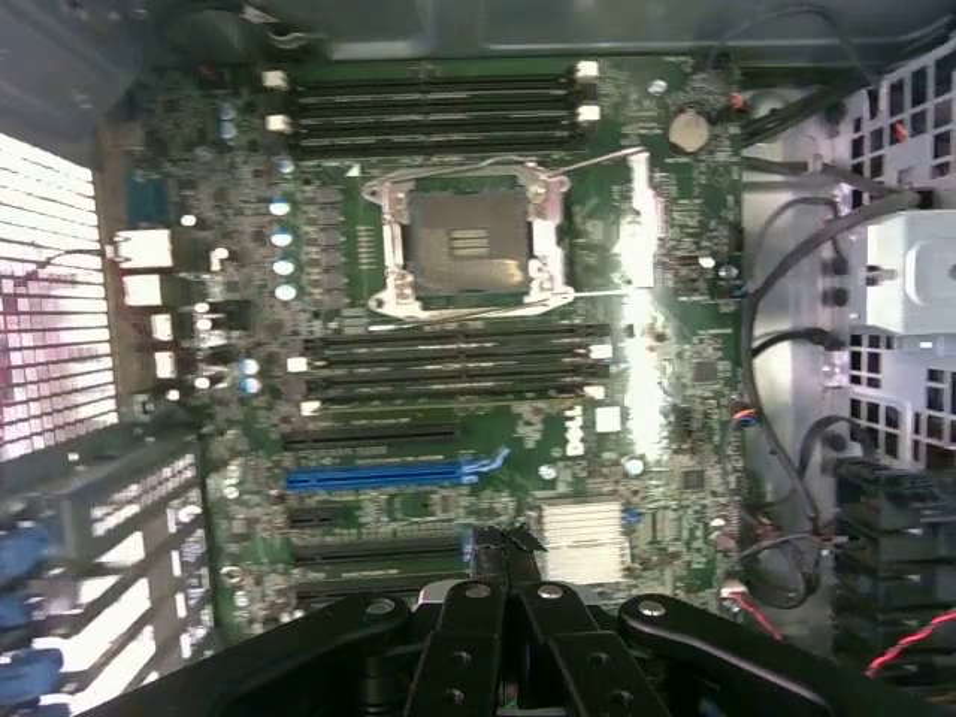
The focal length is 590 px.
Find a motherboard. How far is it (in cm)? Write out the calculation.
Pixel: (459, 320)
Endpoints: (166, 355), (736, 327)
Apparent size = sqrt((736 - 166)**2 + (355 - 327)**2) = 571 px
True size ~ 28.9 cm
Depth = focal length * true size / apparent size = 590 * 28.9 / 571 = 29.9 cm
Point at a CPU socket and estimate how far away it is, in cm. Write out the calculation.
Pixel: (469, 235)
Endpoints: (385, 245), (556, 238)
Apparent size = sqrt((556 - 385)**2 + (245 - 238)**2) = 171 px
True size ~ 8.5 cm
Depth = focal length * true size / apparent size = 590 * 8.5 / 171 = 29.3 cm
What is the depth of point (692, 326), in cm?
30.8
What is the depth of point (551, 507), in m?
0.310
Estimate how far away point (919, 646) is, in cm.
25.1
